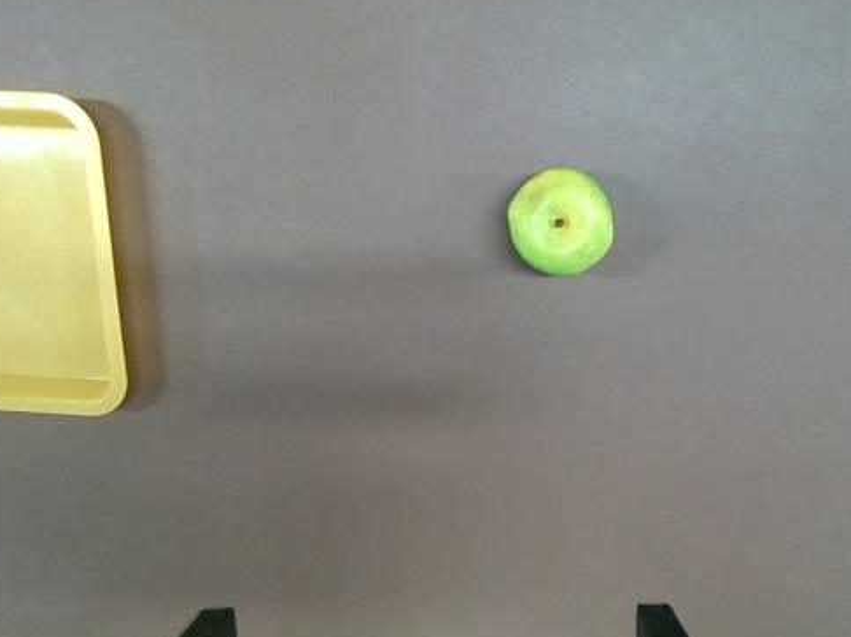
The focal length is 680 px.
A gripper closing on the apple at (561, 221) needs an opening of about 0.070 m.
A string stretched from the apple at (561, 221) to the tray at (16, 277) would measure 0.474 m.
